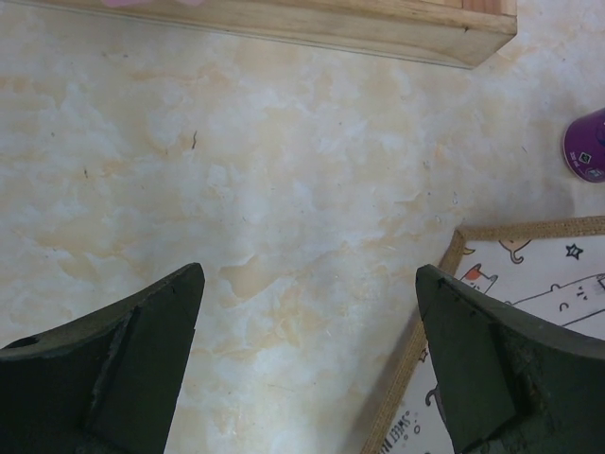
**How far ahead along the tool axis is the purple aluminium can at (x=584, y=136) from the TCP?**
0.197 m

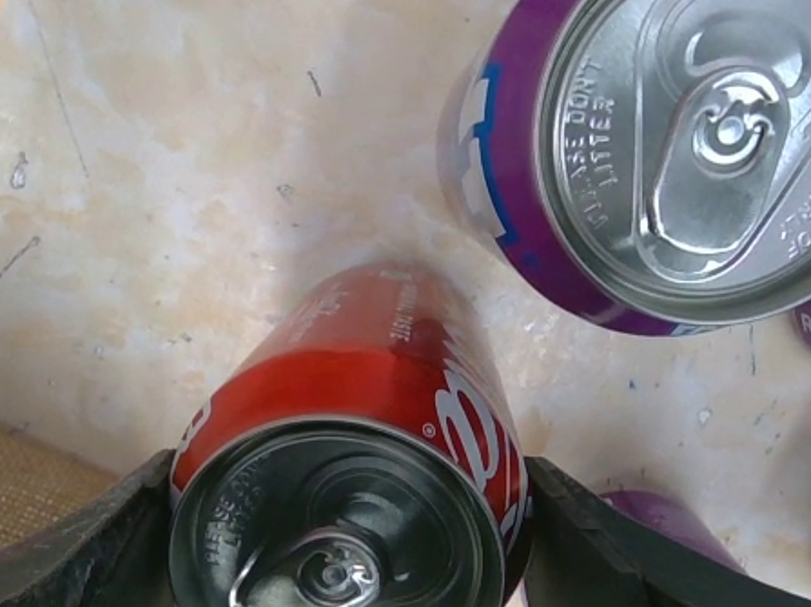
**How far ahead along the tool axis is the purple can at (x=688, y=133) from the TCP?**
0.007 m

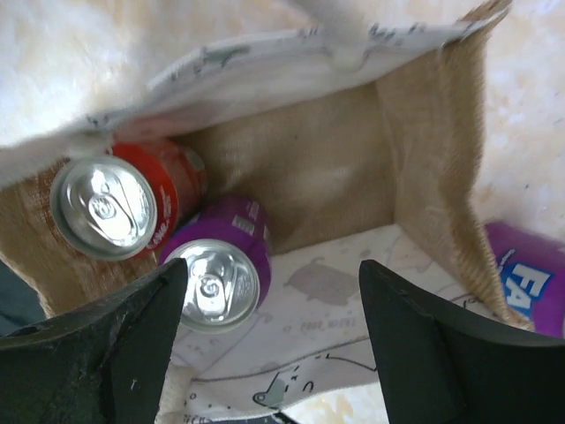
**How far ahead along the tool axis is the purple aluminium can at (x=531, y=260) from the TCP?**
0.041 m

